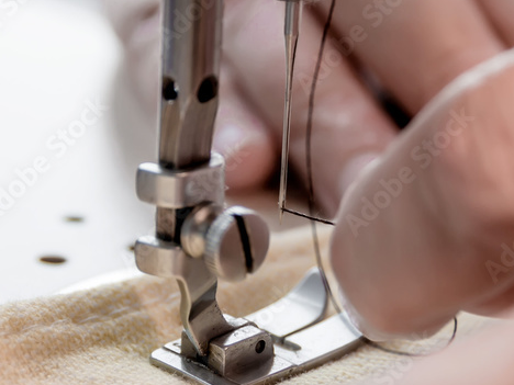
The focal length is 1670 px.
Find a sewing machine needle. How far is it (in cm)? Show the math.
Location: (289, 95)
Endpoints: (280, 221), (293, 1)
Apparent size = √((293 - 280)² + (221 - 1)²) = 220 px
Physical size ≈ 2.8 cm
Depth = focal length × physical size / apparent size = 1670 × 2.8 / 220 = 21.3 cm
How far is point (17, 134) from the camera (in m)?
0.288
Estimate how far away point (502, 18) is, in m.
0.284
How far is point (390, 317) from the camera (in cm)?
17.7
